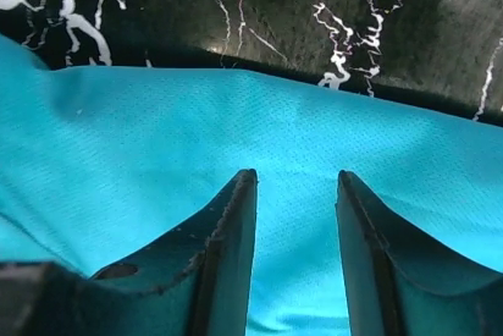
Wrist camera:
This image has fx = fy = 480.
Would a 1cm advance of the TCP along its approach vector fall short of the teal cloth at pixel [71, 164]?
yep
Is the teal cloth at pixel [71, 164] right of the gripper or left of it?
left
